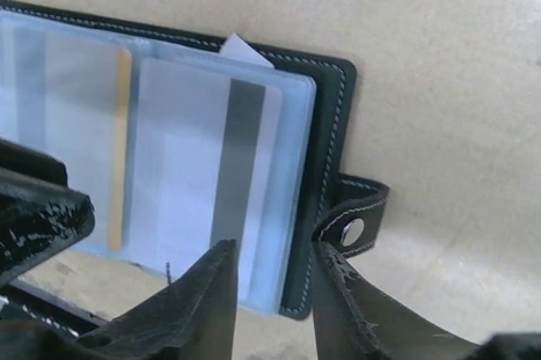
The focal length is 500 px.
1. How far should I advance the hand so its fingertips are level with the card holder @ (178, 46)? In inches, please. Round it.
Approx. 3 in.
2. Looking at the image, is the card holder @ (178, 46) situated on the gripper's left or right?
From what I can see, left.
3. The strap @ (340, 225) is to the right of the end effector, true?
yes
